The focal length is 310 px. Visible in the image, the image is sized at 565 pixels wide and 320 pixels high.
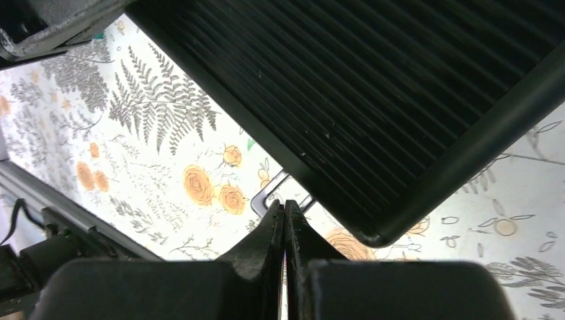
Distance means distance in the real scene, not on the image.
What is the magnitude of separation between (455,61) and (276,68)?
67 millimetres

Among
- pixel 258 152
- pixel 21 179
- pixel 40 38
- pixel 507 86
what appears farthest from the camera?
pixel 21 179

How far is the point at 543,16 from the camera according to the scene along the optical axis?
0.272 ft

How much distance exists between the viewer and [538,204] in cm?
14.8

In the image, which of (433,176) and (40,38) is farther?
(40,38)

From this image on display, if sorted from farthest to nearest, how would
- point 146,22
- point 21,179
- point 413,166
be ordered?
point 21,179 > point 146,22 > point 413,166

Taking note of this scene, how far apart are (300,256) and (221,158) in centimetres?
19.0

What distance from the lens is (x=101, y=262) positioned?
0.111 ft

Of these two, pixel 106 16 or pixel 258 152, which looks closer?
pixel 106 16

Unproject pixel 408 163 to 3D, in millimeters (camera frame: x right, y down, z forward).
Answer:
(46, 1, 113)

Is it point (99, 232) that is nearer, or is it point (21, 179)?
point (99, 232)

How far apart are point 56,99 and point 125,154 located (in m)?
0.144

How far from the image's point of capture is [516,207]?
0.153m

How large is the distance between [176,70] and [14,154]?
459mm

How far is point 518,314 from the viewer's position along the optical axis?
16.5 centimetres

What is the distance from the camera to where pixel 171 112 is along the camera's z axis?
0.907 ft

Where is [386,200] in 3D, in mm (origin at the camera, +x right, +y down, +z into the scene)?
(41, 16, 122)

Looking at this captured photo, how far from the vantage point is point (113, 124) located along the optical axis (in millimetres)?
334

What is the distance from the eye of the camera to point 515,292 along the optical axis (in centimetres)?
16.3

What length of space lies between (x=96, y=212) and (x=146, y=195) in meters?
0.134

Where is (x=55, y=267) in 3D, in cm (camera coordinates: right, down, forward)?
(-30.9, 14.7, 42.0)

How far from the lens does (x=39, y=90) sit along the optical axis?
0.411 meters
